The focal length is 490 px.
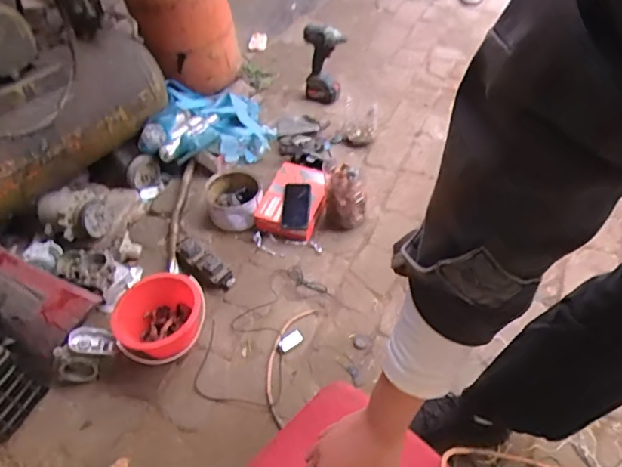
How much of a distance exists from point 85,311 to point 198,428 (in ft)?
1.039

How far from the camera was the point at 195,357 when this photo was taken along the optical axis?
1.020 metres

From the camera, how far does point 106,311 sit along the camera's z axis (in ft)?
3.596

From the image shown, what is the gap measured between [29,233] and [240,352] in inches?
24.51

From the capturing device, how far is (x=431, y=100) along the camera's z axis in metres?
1.641

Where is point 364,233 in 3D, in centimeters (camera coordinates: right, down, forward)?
(13.9, -0.1, 125.7)

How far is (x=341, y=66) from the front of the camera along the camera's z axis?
168.2cm

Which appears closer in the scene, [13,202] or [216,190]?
[13,202]

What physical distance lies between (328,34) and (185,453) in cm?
126.0

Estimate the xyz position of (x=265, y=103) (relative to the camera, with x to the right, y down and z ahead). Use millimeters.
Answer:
(-145, -412, 1554)

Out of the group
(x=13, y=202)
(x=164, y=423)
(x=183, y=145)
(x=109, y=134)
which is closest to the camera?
(x=164, y=423)

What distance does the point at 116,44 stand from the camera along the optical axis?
1082 millimetres

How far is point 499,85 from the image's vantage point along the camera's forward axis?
0.280 m

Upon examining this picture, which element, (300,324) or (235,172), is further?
(235,172)

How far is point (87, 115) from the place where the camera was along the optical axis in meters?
1.129

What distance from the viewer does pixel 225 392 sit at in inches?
38.79

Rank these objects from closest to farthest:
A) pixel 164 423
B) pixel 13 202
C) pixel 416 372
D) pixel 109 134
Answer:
pixel 416 372
pixel 164 423
pixel 13 202
pixel 109 134

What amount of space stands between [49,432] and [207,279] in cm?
42.9

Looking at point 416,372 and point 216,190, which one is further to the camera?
point 216,190

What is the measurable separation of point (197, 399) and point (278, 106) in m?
0.950

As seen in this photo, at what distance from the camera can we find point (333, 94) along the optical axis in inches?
63.13

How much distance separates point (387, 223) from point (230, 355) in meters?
0.531

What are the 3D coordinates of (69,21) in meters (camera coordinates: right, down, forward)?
(-0.549, -0.482, 1.112)
